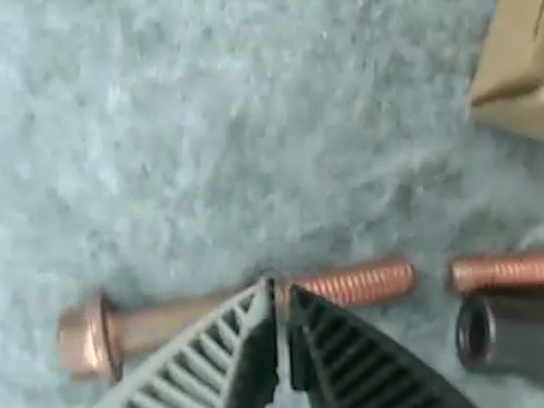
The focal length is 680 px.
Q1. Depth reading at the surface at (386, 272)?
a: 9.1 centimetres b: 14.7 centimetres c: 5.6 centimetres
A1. b: 14.7 centimetres

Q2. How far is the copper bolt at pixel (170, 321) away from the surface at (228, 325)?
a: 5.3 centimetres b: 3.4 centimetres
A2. b: 3.4 centimetres

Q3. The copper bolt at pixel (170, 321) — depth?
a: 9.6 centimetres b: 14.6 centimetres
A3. b: 14.6 centimetres

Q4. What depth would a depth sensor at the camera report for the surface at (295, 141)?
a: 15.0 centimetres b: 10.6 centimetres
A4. a: 15.0 centimetres

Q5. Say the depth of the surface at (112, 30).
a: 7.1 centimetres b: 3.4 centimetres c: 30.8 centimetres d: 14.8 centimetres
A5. d: 14.8 centimetres

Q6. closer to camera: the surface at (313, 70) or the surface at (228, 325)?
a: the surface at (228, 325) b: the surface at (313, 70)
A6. a: the surface at (228, 325)

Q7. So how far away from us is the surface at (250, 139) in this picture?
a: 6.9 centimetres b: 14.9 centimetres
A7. b: 14.9 centimetres

